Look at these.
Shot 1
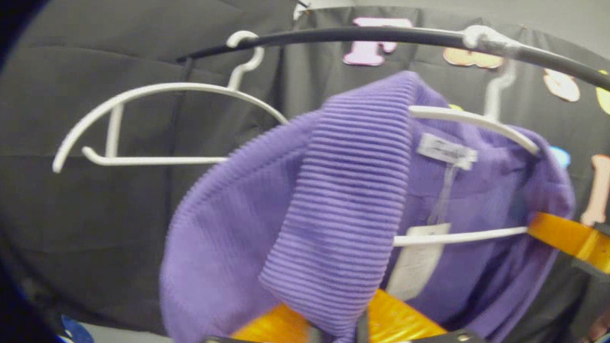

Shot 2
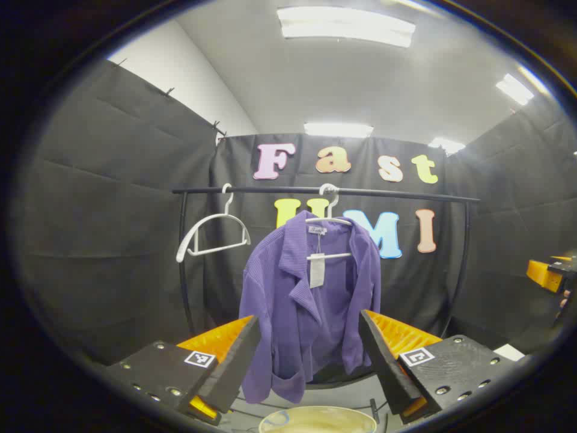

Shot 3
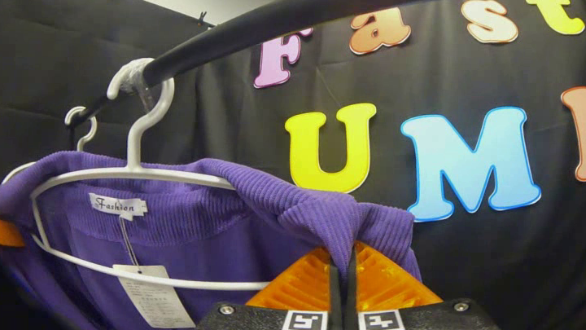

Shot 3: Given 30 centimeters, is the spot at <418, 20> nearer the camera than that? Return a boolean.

False

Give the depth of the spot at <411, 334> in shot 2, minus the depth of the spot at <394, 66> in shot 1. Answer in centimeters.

-73.1

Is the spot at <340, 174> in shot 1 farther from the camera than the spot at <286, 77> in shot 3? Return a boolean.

False

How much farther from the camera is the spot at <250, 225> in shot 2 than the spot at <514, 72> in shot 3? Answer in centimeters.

65.0

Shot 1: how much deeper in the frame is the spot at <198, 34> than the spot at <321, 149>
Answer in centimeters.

62.7

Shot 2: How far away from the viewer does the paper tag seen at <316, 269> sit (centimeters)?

43.0

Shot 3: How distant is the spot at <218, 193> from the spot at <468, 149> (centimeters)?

61.4

